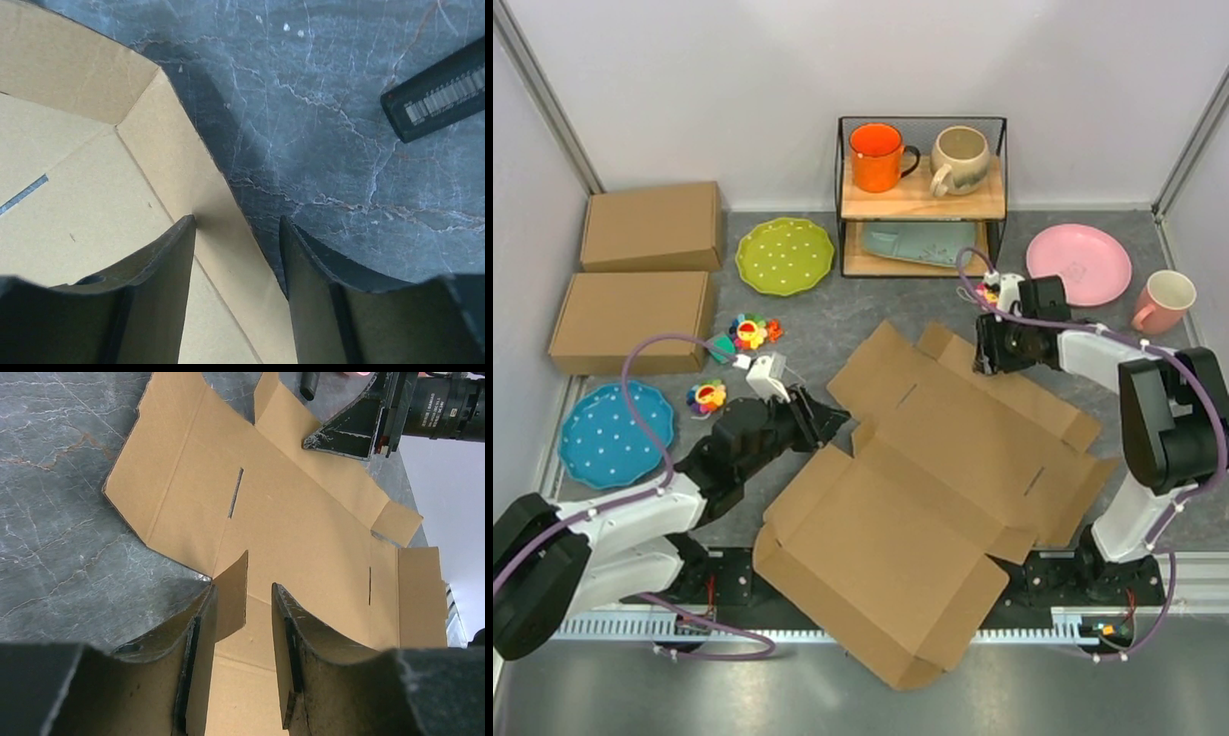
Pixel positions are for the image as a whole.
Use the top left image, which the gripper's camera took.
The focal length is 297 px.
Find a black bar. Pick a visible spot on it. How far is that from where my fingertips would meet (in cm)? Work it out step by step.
Where the fingertips would meet: pixel (237, 224), depth ≈ 14.9 cm
Black bar: pixel (443, 91), depth ≈ 11.6 cm
Forward = object depth − fingertip depth = 11.6 − 14.9 = -3.3 cm
Right of the fingertips ≈ 8.2 cm
Down from the fingertips ≈ -5.7 cm
Total distance = √(forward² + right² + down²) = √((-3.3)² + 8.2² + (-5.7)²) = 10.5 cm
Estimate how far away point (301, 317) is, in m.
0.098
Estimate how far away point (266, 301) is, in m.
0.152
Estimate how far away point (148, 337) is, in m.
0.074
